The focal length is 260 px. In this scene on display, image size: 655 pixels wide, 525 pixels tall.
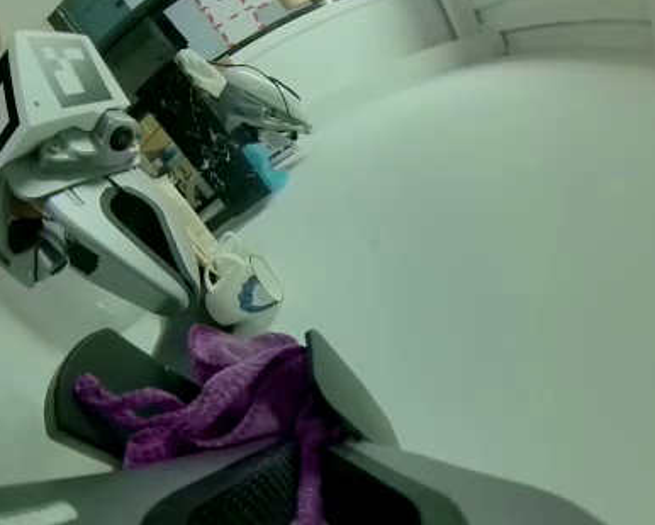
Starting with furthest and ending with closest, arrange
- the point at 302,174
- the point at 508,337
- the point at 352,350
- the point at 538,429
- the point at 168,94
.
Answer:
the point at 302,174, the point at 168,94, the point at 352,350, the point at 508,337, the point at 538,429

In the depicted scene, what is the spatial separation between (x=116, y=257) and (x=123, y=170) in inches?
3.08

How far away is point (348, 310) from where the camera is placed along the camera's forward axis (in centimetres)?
28.8

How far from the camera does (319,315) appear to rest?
30.5 cm

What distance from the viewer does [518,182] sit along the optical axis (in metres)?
0.324

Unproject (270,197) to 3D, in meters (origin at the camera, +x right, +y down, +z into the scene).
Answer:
(-0.199, -0.231, 0.897)

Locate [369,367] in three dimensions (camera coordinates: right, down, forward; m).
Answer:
(0.039, 0.094, 0.217)

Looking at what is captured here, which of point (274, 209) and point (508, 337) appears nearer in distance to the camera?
point (508, 337)

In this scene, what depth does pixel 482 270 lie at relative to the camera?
241 mm

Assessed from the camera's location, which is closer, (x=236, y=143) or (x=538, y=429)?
(x=538, y=429)

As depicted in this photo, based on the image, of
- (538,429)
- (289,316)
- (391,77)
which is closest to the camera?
(538,429)

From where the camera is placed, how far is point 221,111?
947 mm

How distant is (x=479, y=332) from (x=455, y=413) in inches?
2.88

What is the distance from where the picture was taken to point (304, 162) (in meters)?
1.082

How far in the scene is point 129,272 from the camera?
0.401 feet

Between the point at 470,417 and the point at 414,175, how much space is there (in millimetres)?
445

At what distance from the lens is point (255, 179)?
2.641ft

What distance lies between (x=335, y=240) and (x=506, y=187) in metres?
0.272

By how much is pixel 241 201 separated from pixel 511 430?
2.851 ft

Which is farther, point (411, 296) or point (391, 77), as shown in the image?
point (391, 77)

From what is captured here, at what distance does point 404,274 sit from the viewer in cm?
29.1

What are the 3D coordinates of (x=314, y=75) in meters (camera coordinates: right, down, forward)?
(-0.080, -1.401, 1.753)

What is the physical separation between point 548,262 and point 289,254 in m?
0.390
